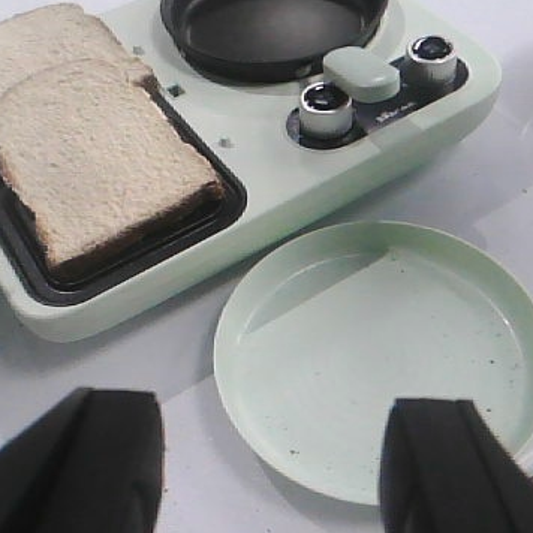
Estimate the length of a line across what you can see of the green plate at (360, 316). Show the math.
Actual size: about 18.4 cm
Edges: (227, 409), (530, 301)
Size in pixels = sqrt((530 - 227)^2 + (409 - 301)^2) = 322 px
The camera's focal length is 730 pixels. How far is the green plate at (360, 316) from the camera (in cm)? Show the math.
Depth = focal length * actual size / size in pixels = 730 * 18.4 / 322 = 41.7 cm
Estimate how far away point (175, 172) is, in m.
0.428
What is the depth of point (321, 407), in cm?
40.4
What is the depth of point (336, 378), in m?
0.416
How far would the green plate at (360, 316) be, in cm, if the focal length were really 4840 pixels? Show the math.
Depth = focal length * actual size / size in pixels = 4840 * 18.4 / 322 = 276.6 cm
